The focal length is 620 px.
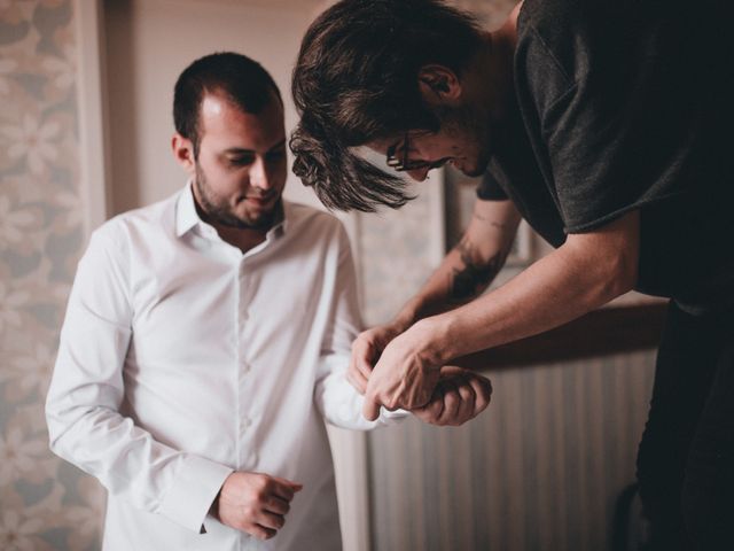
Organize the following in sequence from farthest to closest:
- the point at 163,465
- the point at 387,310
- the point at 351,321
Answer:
the point at 387,310 > the point at 351,321 > the point at 163,465

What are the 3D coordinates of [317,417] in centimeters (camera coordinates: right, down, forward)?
(-11, 33, 142)

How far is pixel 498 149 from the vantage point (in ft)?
3.64

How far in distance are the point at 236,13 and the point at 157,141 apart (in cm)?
50

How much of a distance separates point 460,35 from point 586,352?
164 centimetres

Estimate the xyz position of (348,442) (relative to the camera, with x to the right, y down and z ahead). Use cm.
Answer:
(-6, 55, 205)

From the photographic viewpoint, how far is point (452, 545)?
7.13 feet

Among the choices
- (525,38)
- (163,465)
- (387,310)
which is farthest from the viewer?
(387,310)

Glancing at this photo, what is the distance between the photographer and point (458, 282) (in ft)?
4.85

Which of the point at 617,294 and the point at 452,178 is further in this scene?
the point at 452,178

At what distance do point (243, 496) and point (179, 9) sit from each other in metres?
1.53

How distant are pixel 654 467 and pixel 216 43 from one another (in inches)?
67.6

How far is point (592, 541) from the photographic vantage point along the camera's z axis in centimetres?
242

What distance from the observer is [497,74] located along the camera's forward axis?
40.6 inches

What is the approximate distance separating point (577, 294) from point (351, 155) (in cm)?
41

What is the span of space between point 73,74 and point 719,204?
1610mm

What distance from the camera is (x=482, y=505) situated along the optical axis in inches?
87.4

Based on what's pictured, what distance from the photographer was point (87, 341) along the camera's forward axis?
124cm

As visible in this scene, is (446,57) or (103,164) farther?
(103,164)

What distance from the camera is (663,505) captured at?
126 centimetres

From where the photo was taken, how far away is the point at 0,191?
5.49ft

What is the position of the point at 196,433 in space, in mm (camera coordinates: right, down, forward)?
(-354, 328, 1284)

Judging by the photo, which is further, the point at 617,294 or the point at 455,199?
the point at 455,199
